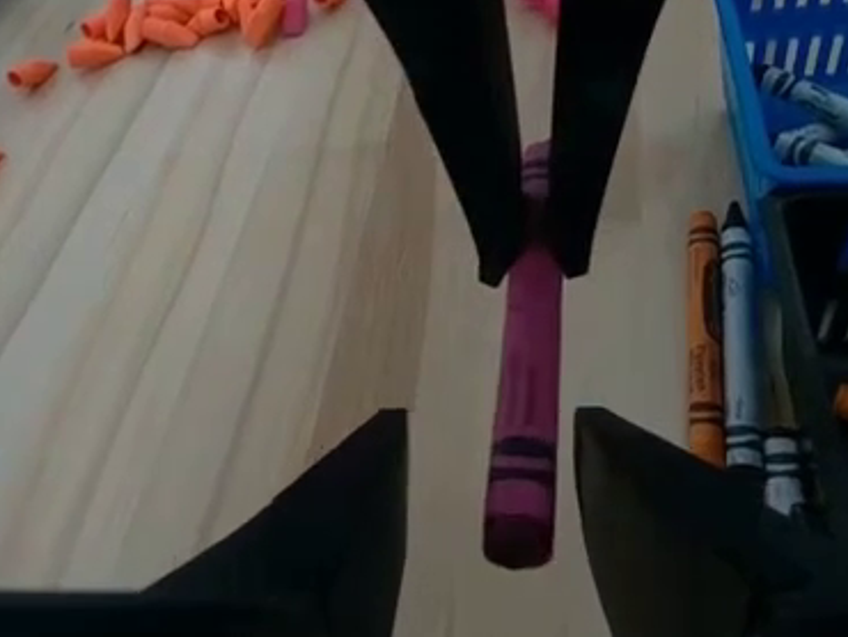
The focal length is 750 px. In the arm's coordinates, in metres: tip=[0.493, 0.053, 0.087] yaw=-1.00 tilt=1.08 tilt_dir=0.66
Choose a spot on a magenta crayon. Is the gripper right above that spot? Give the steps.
Magenta crayon: at (519, 427)
Spot straight below the gripper: (507, 447)
Gap right in the image ≈ 0.003 m
Gap up in the image ≈ -0.009 m (measured in the arm's xy plane; from this camera angle, the point appears above the landing spot)
Image right, in the arm's axes = (cos(yaw), sin(yaw)) = (cos(-1.00), sin(-1.00)) = (0.540, -0.841)
Image up, in the arm's axes = (-sin(yaw), cos(yaw)) = (0.841, 0.540)
Move = gap right * image right + gap up * image up = 0.003 * (0.540, -0.841) + (-0.009) * (0.841, 0.540) = (-0.006, -0.007) m
Target = tip + move = (0.493, 0.053) + (-0.006, -0.007) = (0.487, 0.046) m
Length of the move = sqrt((-0.006)^2 + (-0.007)^2) = 0.009 m
Lined up (within 0.02 m)? 0.009 < 0.02, so yes
